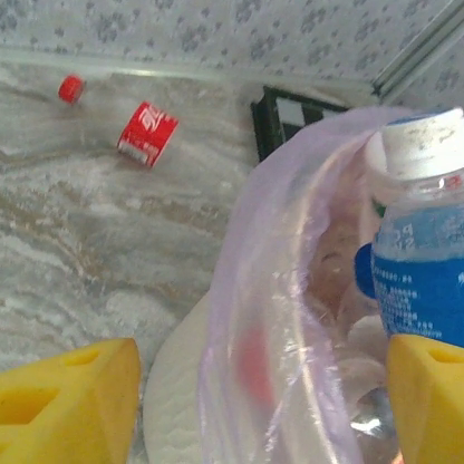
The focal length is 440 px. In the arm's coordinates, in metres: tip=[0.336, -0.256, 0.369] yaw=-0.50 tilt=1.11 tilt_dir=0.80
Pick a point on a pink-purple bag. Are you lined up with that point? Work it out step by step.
Pink-purple bag: at (261, 264)
Spot straight below the gripper: (58, 456)
Offset right in the image ≈ 0.026 m
Offset up in the image ≈ 0.050 m
Image right, in the arm's axes = (cos(yaw), sin(yaw)) = (cos(-0.50), sin(-0.50)) = (0.878, -0.479)
Image up, in the arm's axes = (-sin(yaw), cos(yaw)) = (0.479, 0.878)
Move = offset right · image right + offset up · image up = 0.026 · (0.878, -0.479) + 0.050 · (0.479, 0.878) = (0.047, 0.031) m
New position = tip + move = (0.336, -0.256) + (0.047, 0.031) = (0.383, -0.225) m
Distance to move = √(0.047² + 0.031²) = 0.056 m
Lined up (within 0.02 m)? 0.056 ≥ 0.02, so no
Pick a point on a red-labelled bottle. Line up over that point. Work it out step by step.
Red-labelled bottle: at (133, 129)
Spot straight below the gripper: (58, 456)
Offset right in the image ≈ -0.004 m
Offset up in the image ≈ 0.301 m
Image right, in the arm's axes = (cos(yaw), sin(yaw)) = (cos(-0.50), sin(-0.50)) = (0.878, -0.479)
Image up, in the arm's axes = (-sin(yaw), cos(yaw)) = (0.479, 0.878)
Move = offset right · image right + offset up · image up = -0.004 · (0.878, -0.479) + 0.301 · (0.479, 0.878) = (0.141, 0.266) m
New position = tip + move = (0.336, -0.256) + (0.141, 0.266) = (0.477, 0.010) m
Distance to move = √(0.141² + 0.266²) = 0.301 m
Lined up before the move (within 0.02 m)? 0.301 ≥ 0.02, so no
